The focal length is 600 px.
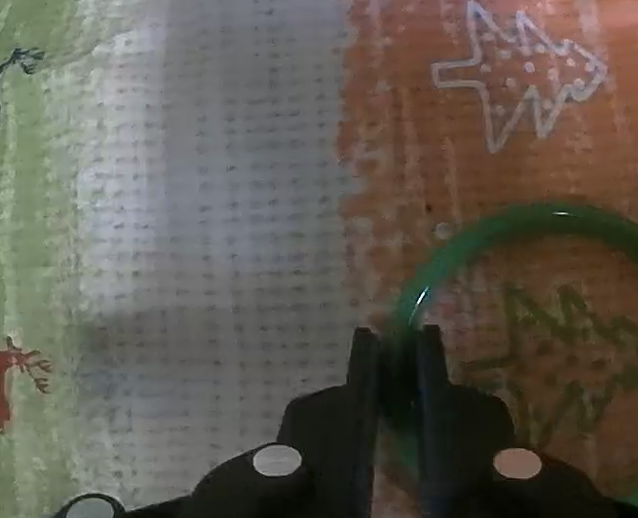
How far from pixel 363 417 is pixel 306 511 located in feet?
0.069

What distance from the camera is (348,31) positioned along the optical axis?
0.442 feet

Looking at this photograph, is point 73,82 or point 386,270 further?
point 73,82

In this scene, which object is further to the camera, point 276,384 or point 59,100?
point 59,100

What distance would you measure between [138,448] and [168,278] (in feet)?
0.127

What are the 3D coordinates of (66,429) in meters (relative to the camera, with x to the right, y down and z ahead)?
(-0.060, 0.041, 0.129)

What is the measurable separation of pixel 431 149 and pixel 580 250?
0.039 metres

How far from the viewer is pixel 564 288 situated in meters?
0.117

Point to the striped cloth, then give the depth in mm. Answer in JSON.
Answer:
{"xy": [239, 50], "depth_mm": 138}

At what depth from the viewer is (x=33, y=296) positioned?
0.137 m

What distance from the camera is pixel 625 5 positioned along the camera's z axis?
0.124 metres

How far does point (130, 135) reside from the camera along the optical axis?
139 millimetres

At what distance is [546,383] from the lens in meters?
0.114

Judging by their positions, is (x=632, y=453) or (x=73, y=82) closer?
(x=632, y=453)

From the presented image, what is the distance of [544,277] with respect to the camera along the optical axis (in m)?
0.118

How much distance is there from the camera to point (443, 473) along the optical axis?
0.079m

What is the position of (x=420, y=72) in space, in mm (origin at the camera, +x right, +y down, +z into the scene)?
(23, -43, 131)

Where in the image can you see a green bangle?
[619,235]
